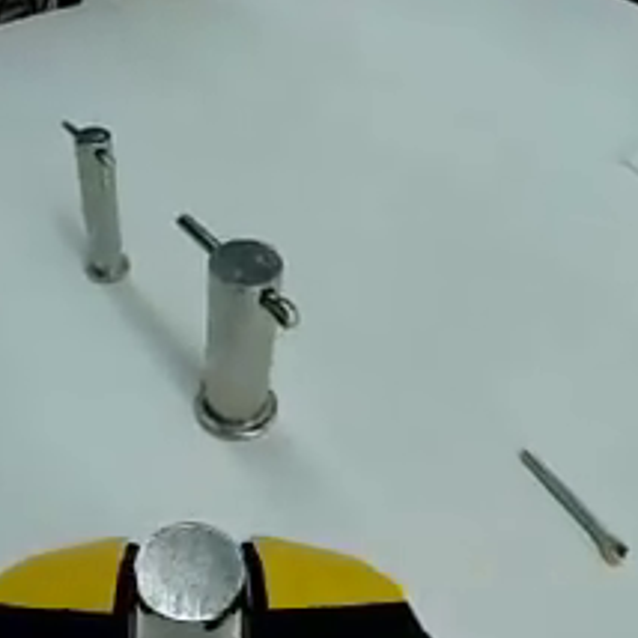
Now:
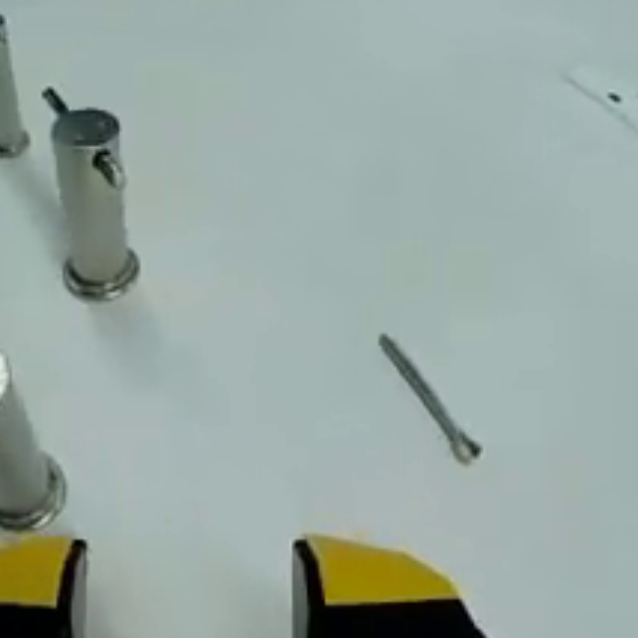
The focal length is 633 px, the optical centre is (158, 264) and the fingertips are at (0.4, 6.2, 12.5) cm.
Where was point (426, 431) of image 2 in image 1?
[574, 538]
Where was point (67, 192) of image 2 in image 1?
[216, 330]
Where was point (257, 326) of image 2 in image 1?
[403, 453]
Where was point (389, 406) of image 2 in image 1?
[535, 518]
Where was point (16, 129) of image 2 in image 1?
[116, 251]
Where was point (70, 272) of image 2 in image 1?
[204, 410]
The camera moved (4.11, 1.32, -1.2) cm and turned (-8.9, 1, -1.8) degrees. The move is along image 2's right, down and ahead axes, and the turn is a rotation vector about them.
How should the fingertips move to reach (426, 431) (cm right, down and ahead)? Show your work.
In image 1: (574, 538)
Lens distortion: too large to triangulate
Depth by eye ≈ 18.2 cm
Right of the camera ≈ 8.4 cm
Down from the camera ≈ 5.2 cm
From the fingertips = (right, down, depth) - fingertips = (8.4, 5.2, 18.2) - (0.4, 6.2, 12.5) = (8.0, -1.0, 5.7) cm
Between the fingers? no
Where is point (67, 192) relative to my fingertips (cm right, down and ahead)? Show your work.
In image 1: (216, 330)
Lens distortion: small
Corrected for the turn = (216, 330) rotated by (8.9, -1, 1.8) degrees = (204, 233)
Shift in x = 204 - 67 = 137 px
Pixels from centre = 204 - 158 = 46 px
Depth = (focal length × move right - pixels from centre × move ahead) / shift = (633 × 4.11 - 46 × (-1.2)) / 137 = (2601.63 - (-55.2)) / 137 = 2656.83 / 137 = 19.4 cm
Right of the camera = (x - centre x) × depth / focal length = (67 - 158) × 19.4 / 633 = -2.8 cm
Down from the camera = (y - centre y) × depth / focal length = (192 - 264) × 19.4 / 633 = -2.2 cm
From the fingertips = (right, down, depth) - fingertips = (-2.8, -2.2, 19.4) - (0.4, 6.2, 12.5) = (-3.2, -8.4, 6.9) cm
Between the fingers? no
